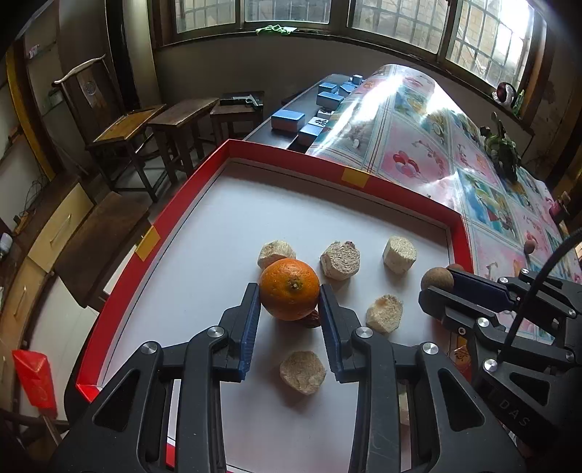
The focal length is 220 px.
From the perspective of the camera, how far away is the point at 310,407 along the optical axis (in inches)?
4.38

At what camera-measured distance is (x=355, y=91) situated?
329 millimetres

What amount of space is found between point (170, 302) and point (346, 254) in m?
0.13

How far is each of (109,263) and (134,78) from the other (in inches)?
52.25

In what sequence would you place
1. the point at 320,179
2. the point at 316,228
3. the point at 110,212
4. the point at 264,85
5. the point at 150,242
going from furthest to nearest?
the point at 264,85 → the point at 110,212 → the point at 320,179 → the point at 316,228 → the point at 150,242

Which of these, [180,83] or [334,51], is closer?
[334,51]

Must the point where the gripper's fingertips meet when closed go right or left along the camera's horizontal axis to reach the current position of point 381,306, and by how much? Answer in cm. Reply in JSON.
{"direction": "right", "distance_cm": 6.5}

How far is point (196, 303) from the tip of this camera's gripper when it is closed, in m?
0.07

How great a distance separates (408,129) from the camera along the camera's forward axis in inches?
11.12

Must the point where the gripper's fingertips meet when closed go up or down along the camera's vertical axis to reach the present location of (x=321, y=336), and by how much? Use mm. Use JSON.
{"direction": "down", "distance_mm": 31}

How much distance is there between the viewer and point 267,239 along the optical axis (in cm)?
17.9

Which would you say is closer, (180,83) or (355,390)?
(355,390)

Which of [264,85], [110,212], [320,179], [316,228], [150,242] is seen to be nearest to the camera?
[150,242]

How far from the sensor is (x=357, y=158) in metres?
0.25

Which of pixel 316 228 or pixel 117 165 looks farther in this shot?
pixel 117 165

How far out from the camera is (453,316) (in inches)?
3.60

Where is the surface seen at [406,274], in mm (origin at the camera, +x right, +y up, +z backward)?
(100, -31, -171)

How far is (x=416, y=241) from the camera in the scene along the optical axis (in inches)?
7.57

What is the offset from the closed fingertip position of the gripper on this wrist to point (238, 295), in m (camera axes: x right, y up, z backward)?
(-0.034, -0.006, -0.020)

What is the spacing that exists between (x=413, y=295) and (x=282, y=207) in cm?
13.7

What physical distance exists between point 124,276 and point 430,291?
0.20 meters

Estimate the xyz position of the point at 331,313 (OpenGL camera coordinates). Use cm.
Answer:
(1.9, -3.3, -9.3)

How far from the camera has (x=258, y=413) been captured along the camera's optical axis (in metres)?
0.11

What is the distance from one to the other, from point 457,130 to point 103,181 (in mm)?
1932

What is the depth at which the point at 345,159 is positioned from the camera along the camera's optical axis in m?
0.24

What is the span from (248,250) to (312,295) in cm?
7.8

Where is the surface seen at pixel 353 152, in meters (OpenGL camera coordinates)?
(0.077, 0.103, -0.248)
